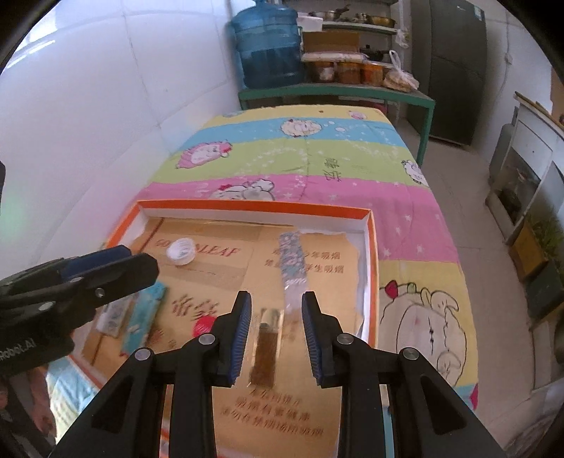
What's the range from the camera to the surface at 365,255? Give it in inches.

About 7.4 inches.

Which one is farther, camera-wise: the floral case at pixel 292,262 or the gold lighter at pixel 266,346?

The floral case.

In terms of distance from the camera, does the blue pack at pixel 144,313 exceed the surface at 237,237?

No.

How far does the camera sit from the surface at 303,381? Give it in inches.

About 5.4 inches.

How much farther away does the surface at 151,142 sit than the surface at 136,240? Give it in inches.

About 4.7 inches.

